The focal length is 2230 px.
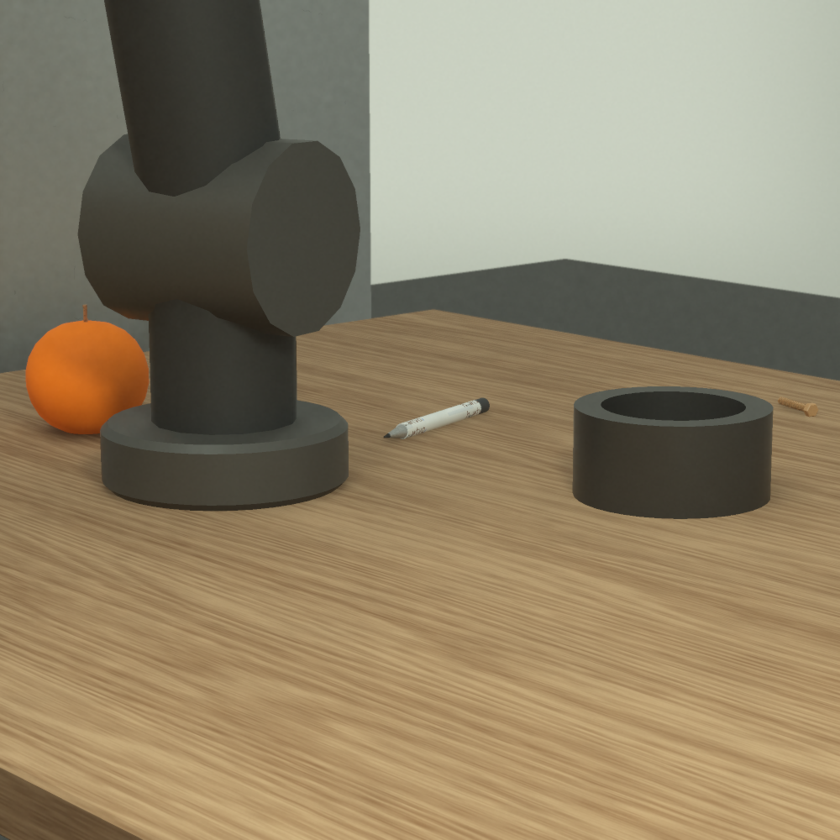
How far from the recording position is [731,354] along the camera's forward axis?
5.926m

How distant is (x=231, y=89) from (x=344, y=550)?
24.1cm

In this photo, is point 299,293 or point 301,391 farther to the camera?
point 301,391

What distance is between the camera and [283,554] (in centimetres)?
107.0

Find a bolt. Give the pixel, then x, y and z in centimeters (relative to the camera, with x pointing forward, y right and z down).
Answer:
(800,406), at (138.5, 23.6, -0.9)

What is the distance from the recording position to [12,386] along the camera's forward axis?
4.844 feet

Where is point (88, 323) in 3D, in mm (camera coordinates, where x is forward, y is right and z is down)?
(1319, -196, -57)

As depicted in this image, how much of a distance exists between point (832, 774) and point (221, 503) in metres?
0.445

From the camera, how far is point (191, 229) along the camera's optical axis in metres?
1.133

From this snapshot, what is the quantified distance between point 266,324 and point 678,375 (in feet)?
1.465

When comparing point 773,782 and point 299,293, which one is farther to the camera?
point 299,293

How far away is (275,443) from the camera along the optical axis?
115.3cm

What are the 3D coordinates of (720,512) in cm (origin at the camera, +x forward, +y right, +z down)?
(113.8, 15.3, 4.7)

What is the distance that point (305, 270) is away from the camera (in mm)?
1160

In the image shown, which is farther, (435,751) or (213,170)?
(213,170)

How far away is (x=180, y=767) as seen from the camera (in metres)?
0.795

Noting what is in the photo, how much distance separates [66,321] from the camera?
1.660 m

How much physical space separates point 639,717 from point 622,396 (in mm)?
382
